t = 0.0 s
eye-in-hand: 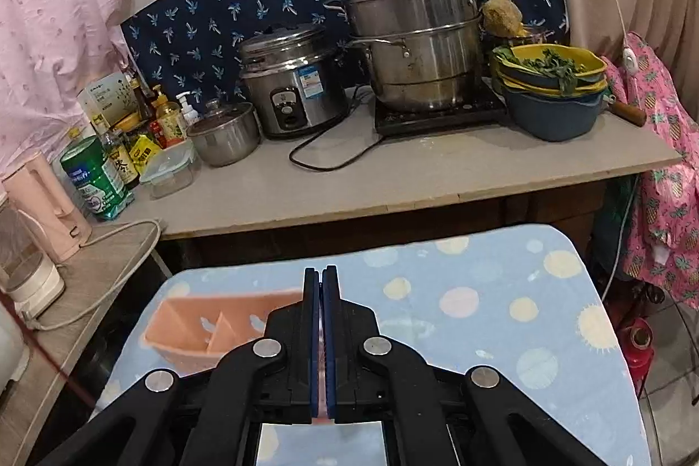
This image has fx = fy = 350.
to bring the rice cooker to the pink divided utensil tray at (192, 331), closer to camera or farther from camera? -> Closer.
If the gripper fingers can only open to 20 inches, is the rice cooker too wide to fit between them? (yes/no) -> No.
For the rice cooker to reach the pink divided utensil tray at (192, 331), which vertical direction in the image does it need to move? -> Down.
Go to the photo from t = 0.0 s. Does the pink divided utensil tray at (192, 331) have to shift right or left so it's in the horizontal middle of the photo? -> Right.
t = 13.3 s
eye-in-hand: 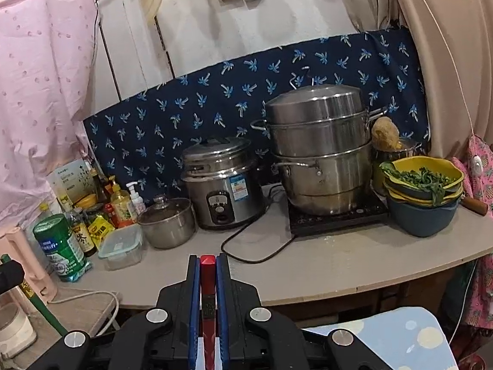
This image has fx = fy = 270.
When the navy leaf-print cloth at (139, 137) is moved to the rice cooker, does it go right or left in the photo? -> Right.
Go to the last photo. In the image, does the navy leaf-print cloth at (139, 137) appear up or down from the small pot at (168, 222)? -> Up.
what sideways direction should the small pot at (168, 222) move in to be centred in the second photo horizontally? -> Right.
